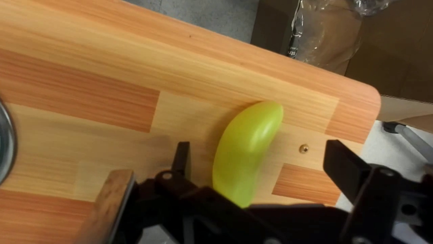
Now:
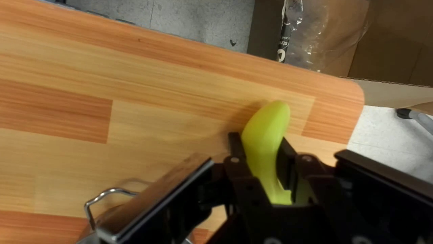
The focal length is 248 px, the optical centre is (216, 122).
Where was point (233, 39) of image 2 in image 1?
hidden
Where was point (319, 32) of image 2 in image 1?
[315, 47]
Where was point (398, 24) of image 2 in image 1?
[388, 43]
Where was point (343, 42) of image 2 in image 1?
[337, 58]
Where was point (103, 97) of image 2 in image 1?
[151, 88]
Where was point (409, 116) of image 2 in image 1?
[395, 130]
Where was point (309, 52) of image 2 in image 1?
hidden
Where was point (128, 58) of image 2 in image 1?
[178, 52]
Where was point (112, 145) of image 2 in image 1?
[153, 134]
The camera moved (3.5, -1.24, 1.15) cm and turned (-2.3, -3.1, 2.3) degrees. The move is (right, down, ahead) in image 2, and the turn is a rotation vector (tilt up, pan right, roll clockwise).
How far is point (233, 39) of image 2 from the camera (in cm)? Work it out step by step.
In image 1: hidden, so can't triangulate
Depth by eye: about 77.5 cm
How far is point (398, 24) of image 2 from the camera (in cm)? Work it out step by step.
In image 1: (388, 43)
Lens distortion: small
With the camera's turn undone = (388, 43) rotated by (2.3, 3.1, -2.3) degrees = (408, 21)
Parallax in x = 408 - 398 = 10 px
Pixels from centre = 408 - 216 = 192 px
Depth = (focal length * move right - pixels from centre * move ahead) / parallax = (248 * 3.5 - 192 * 1.15) / 10 = (868 - 220.8) / 10 = 647.2 / 10 = 64.7 cm
